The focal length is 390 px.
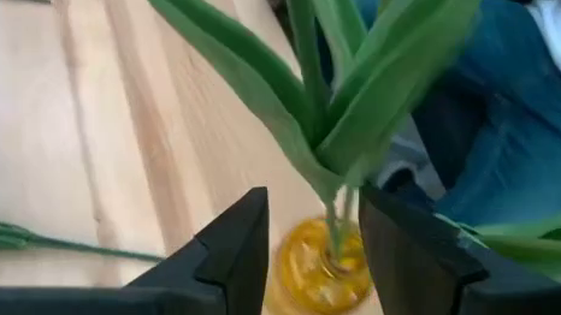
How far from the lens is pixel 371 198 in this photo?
96 millimetres

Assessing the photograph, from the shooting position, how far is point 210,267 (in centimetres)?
6.3

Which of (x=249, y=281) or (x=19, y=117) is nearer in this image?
(x=249, y=281)

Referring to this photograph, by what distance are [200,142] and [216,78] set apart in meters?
0.08

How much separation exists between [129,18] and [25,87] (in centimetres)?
12.9

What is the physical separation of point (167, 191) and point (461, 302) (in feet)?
1.03

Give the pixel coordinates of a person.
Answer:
(513, 101)

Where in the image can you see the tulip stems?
(335, 220)

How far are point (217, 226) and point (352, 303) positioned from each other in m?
0.19

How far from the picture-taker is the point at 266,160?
37.8 centimetres

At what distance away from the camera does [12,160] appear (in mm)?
330

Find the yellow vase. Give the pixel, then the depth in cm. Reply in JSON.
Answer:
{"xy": [317, 269], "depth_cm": 23.8}

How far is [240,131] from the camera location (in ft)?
1.27

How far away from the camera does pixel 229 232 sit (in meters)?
0.08

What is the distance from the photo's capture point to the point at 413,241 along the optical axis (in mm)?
73

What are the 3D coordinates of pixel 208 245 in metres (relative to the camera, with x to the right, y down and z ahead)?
(-0.013, 0.016, 0.070)

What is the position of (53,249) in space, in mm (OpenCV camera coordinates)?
(-179, 73, 307)

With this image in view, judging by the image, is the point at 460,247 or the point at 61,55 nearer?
the point at 460,247

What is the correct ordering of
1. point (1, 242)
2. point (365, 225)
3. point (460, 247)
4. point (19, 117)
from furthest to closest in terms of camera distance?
point (19, 117) → point (1, 242) → point (365, 225) → point (460, 247)

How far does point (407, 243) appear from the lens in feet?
0.25
